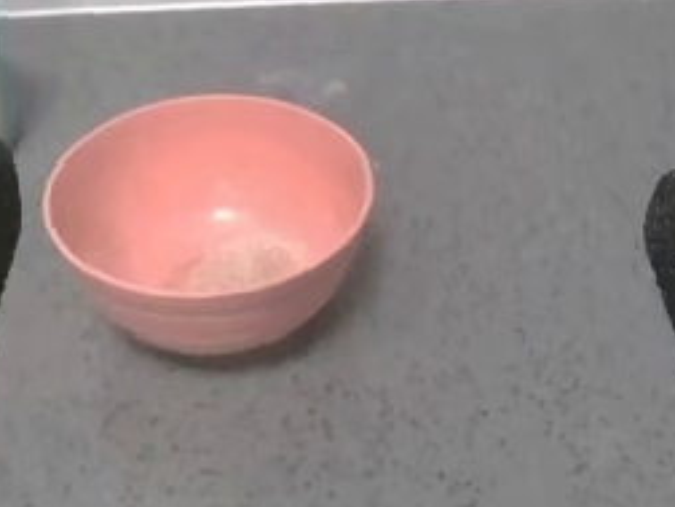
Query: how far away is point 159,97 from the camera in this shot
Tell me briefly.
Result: 58.3 cm or so.
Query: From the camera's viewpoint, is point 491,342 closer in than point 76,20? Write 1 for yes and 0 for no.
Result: 1
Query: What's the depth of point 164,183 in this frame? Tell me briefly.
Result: 44.7 cm from the camera.
